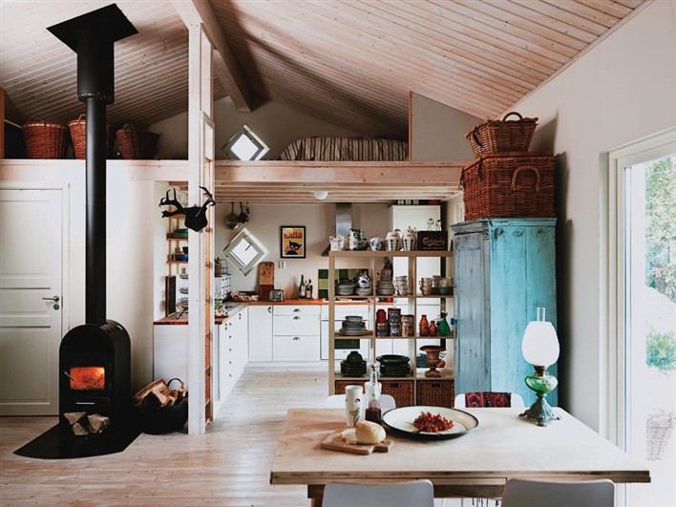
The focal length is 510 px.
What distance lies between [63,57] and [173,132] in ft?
6.33

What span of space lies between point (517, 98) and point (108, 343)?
388 cm

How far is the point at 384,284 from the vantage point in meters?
4.77

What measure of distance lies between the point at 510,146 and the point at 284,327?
4.74 m

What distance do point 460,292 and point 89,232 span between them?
10.2 ft

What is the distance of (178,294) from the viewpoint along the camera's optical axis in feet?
18.4

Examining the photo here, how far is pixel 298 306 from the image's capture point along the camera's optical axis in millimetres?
7293

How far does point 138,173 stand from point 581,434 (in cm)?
433

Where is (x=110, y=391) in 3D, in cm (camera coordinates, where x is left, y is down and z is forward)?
(190, 116, 430)

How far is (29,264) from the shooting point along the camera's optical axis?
4.96 m

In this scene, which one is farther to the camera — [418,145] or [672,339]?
[418,145]

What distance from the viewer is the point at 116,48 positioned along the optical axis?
16.0 feet

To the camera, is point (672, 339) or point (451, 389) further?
point (451, 389)

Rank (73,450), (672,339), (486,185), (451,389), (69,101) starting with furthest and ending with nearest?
(69,101), (451,389), (73,450), (486,185), (672,339)

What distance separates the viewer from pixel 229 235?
7941mm

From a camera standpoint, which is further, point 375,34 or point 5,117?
point 5,117

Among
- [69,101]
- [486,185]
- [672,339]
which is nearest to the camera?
[672,339]

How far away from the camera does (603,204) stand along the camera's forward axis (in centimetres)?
285

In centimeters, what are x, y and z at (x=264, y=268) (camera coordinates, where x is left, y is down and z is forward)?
(113, 23, 789)

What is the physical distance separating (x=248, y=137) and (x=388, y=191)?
5.91 ft

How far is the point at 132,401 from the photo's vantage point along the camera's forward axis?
4.74 m

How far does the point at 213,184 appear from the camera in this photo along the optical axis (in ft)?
15.8

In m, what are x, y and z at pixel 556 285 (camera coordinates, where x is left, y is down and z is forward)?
(-1.38, 0.20, 3.24)
